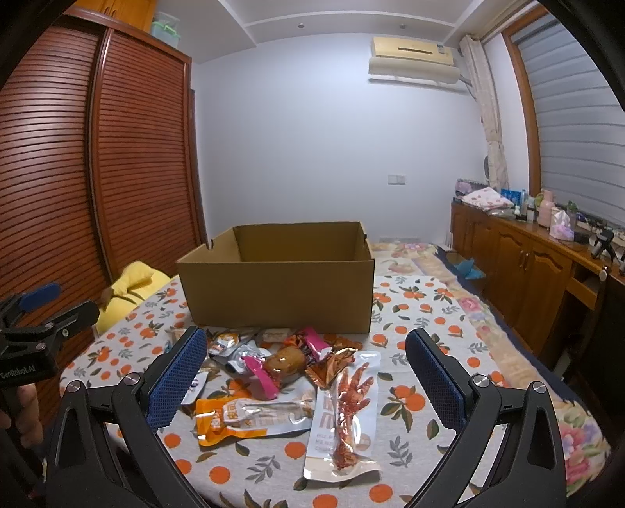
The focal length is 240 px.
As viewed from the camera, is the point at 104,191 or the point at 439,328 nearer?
the point at 439,328

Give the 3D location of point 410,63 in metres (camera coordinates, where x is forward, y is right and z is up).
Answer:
(1.430, 0.901, 1.701)

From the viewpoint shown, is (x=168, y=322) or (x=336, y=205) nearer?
(x=168, y=322)

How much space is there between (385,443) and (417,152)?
228.0 cm

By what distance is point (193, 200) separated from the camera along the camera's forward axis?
1.324 meters

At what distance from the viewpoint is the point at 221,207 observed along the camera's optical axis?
91.96 inches

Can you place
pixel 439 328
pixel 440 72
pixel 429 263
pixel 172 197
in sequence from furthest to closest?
pixel 440 72
pixel 429 263
pixel 172 197
pixel 439 328

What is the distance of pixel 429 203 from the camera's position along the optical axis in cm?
204.6

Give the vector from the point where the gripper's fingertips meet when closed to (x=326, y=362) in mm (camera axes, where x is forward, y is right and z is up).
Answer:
(125, 21, -81)

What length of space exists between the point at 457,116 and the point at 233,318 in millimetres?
2523

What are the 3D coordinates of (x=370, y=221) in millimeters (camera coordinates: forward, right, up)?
(2196, 599, 349)

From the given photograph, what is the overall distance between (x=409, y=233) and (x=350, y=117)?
4.021 ft

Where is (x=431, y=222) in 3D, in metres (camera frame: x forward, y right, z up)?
(2.106, 1.218, 0.358)

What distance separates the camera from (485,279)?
1.435 m

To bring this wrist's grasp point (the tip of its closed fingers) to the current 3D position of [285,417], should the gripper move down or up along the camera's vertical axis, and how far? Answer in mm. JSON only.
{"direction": "down", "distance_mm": 127}

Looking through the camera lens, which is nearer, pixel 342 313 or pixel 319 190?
pixel 342 313

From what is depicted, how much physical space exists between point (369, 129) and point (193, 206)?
5.311 ft

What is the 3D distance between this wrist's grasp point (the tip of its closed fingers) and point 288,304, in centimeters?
21.6

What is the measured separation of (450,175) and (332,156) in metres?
1.153

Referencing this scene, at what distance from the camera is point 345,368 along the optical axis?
0.252 m

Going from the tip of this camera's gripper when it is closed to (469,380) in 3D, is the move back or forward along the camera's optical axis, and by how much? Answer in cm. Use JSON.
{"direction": "back", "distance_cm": 6.9}

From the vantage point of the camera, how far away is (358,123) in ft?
6.195

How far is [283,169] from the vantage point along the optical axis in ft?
6.983

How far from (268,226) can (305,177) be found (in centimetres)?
172.3

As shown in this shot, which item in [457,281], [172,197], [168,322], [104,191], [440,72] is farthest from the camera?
[440,72]

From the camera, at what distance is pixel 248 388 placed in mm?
259

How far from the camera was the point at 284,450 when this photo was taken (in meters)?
0.179
